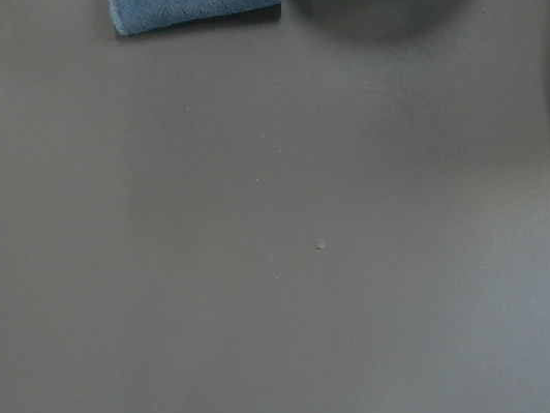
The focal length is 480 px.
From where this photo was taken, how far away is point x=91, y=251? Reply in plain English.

The distance between the camera and point x=91, y=251 comes out to 34.2 centimetres.

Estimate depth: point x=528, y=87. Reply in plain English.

As far as I can tell, point x=528, y=87 is 31.9 centimetres from the camera.

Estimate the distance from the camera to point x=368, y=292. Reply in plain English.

Relative to the camera, point x=368, y=292 sits at a depth of 31.6 centimetres.

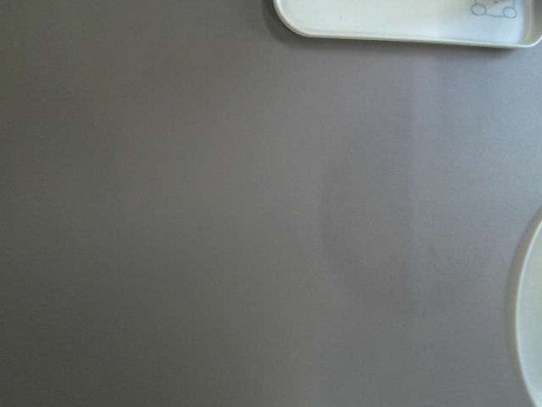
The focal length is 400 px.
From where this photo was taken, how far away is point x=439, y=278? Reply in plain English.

The distance between the camera and point x=439, y=278 comes out to 39.2 centimetres.

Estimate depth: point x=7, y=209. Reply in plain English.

As far as I can tell, point x=7, y=209 is 30.4 centimetres from the camera.

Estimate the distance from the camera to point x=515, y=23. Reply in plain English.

Relative to the camera, point x=515, y=23 sits at a depth of 42.3 centimetres.

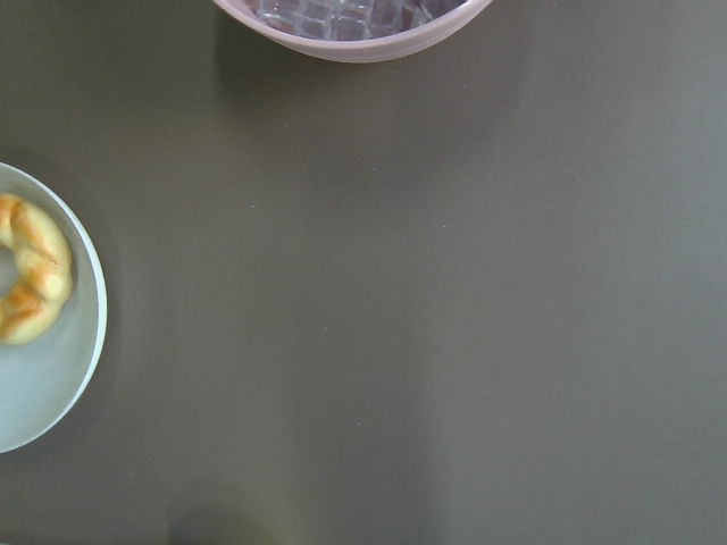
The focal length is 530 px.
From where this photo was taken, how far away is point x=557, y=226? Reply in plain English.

The distance between the camera and point x=557, y=226 comes out to 32.6 centimetres.

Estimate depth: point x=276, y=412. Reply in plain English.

As far as I can tell, point x=276, y=412 is 35.4 centimetres from the camera.

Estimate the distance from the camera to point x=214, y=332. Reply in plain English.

Relative to the camera, point x=214, y=332 sits at a depth of 36.0 centimetres.

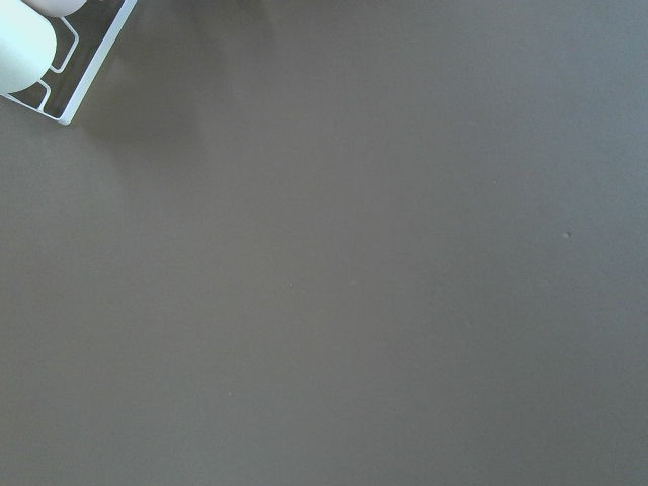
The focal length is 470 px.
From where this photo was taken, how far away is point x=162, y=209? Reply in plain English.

The distance between the camera and point x=162, y=209 comes out to 45.4 centimetres.

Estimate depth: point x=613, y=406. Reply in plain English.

As far as I can tell, point x=613, y=406 is 41.7 centimetres from the camera.

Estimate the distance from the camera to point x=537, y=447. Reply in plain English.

Relative to the camera, point x=537, y=447 sits at a depth of 41.6 centimetres.

